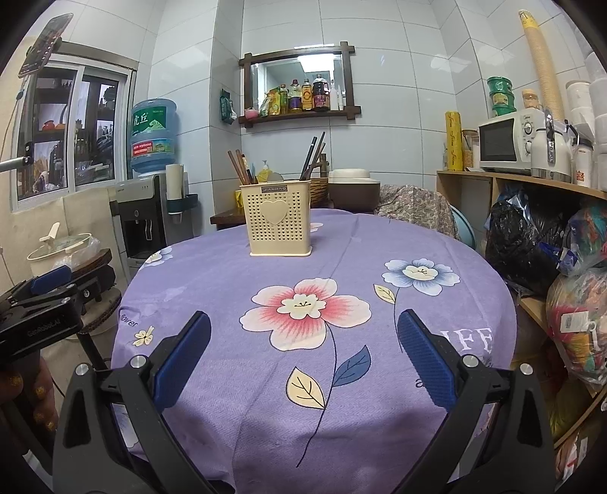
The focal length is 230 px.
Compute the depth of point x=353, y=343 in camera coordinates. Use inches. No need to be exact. Estimated at 9 inches.
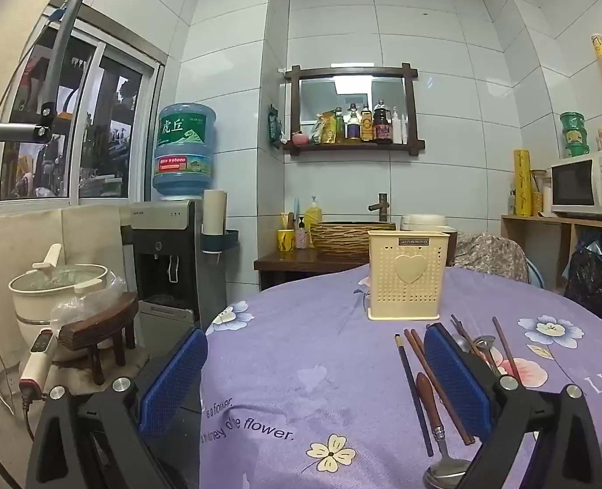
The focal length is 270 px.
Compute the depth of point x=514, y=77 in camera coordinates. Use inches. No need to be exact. Estimated at 41 inches.
